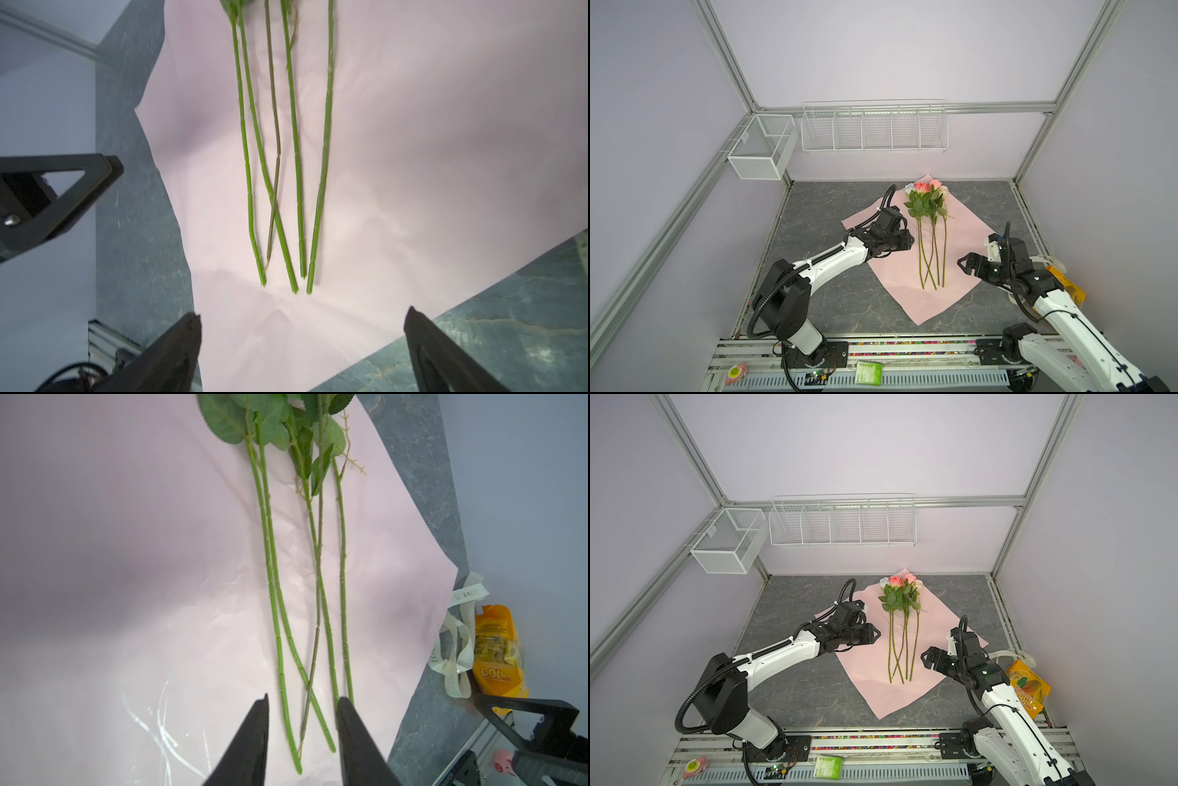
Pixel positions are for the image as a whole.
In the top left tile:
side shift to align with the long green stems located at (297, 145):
left by 0.4 cm
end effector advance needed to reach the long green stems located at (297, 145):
17.6 cm
